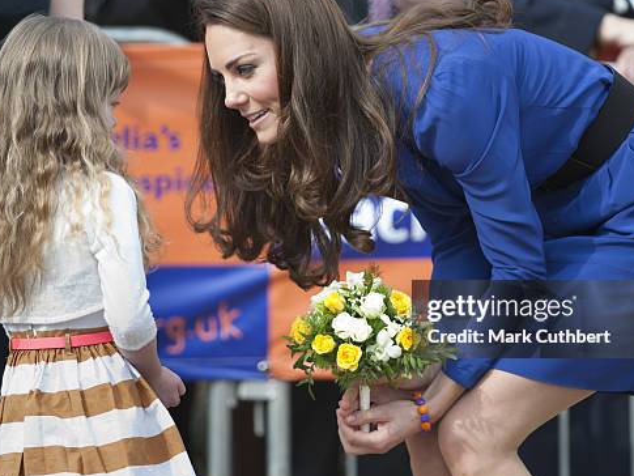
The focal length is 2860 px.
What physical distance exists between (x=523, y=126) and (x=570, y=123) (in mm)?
156

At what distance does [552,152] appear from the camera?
6.98 metres

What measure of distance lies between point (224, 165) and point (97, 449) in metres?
0.98

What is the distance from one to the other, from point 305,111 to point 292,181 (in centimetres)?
31

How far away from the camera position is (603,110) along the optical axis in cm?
704

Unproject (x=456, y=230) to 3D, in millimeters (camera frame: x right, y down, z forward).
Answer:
(364, -19, 7439)

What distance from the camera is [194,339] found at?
10.6 meters

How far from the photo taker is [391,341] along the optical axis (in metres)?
6.73

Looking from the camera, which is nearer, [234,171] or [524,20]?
[234,171]

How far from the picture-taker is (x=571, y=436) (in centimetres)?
1147

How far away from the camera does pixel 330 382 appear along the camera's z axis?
1135 centimetres

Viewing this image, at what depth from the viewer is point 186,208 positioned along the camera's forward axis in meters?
7.49

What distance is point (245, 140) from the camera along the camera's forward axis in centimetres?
734

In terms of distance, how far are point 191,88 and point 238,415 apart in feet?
5.66

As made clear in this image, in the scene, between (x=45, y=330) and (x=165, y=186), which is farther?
(x=165, y=186)

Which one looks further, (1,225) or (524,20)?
(524,20)

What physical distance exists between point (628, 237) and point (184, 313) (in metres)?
3.87

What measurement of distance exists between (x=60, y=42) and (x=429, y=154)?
94 cm

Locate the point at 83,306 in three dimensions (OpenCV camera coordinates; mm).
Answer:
(-554, 162, 6763)

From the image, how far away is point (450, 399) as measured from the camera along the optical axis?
692 centimetres

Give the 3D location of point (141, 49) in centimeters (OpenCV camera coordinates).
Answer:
(-65, -70, 1056)
